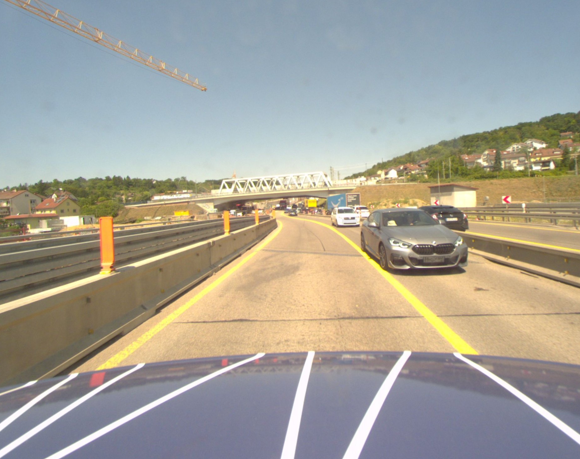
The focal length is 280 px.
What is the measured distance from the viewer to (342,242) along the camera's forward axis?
13312 millimetres

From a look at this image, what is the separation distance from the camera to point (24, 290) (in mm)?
4027

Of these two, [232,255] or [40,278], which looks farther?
[232,255]

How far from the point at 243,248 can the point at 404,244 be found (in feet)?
19.1

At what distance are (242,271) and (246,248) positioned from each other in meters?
3.04

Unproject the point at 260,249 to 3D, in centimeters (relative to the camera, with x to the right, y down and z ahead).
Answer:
(-114, 79, 1176)

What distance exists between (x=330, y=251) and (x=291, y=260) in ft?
7.39

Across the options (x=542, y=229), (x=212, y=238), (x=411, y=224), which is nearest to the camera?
(x=411, y=224)

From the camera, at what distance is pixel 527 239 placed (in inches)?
441

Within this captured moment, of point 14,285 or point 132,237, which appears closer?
point 14,285

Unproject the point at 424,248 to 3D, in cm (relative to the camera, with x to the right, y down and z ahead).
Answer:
(328, 45, 668)

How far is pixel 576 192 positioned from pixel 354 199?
2551 inches

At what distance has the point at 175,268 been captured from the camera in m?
5.35

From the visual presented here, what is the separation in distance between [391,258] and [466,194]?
4765 cm

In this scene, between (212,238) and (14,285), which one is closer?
(14,285)

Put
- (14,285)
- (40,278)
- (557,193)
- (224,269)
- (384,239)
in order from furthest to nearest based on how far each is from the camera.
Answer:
(557,193) → (224,269) → (384,239) → (40,278) → (14,285)

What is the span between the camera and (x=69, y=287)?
15.5 feet

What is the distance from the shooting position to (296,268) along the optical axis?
7.77 meters

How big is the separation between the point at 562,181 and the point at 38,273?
10283cm

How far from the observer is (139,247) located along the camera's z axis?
6.43 m

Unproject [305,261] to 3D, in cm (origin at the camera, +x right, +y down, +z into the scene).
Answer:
(54, 100, 898)

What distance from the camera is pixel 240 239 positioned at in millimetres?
10203

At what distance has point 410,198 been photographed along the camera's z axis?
70474 mm
